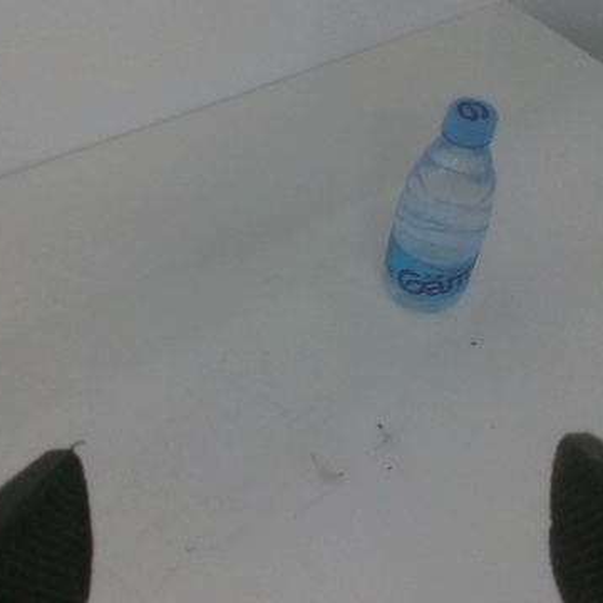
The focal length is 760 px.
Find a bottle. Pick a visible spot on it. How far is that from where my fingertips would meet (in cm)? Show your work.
Where the fingertips would meet: at (328, 487), depth ~ 11.9 cm
Bottle: at (448, 195), depth ~ 47.5 cm
Ahead = object depth - fingertip depth = 47.5 - 11.9 = 35.6 cm
Right of the fingertips ~ 8.6 cm
Down from the fingertips ~ -9.8 cm
Total distance = sqrt(ahead**2 + right**2 + down**2) = sqrt(35.6**2 + 8.6**2 + (-9.8)**2) = 37.9 cm
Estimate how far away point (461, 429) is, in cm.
50.4
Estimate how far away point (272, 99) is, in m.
0.717
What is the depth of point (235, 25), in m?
0.670
